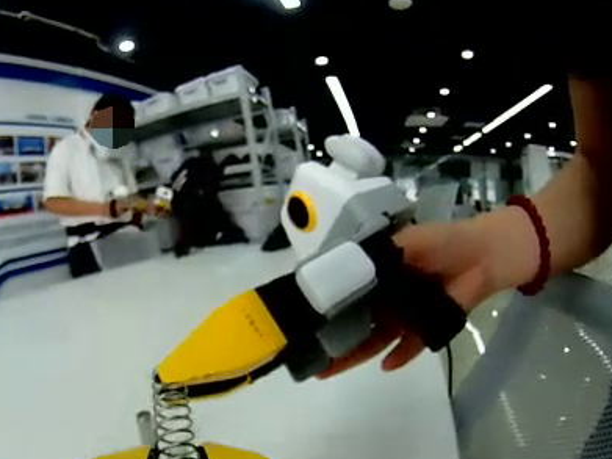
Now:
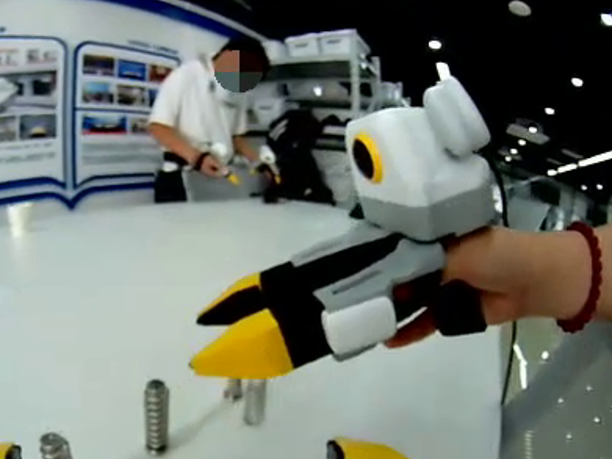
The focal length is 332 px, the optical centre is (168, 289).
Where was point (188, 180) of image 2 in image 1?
[98, 250]
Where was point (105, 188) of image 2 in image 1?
[21, 271]
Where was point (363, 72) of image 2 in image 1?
[255, 106]
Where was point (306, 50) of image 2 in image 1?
[196, 96]
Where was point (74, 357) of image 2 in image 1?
[4, 456]
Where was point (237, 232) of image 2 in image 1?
[151, 294]
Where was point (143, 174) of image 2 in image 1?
[55, 251]
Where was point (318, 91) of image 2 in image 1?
[215, 133]
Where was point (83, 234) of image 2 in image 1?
[2, 324]
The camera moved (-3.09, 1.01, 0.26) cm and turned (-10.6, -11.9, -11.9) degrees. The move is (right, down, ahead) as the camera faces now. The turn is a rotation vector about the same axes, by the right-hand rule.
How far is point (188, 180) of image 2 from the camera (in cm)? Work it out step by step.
Match in image 1: (98, 250)
Lens distortion: small
With the camera's turn undone = (98, 250) rotated by (10.6, 11.9, 11.9) degrees = (182, 180)
Shift in x = 182 - 188 = -6 px, too small to triangulate
Depth ≈ 144.6 cm
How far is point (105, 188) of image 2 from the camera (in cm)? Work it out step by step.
Match in image 1: (21, 271)
Lens distortion: too large to triangulate
Depth ≈ 240.2 cm
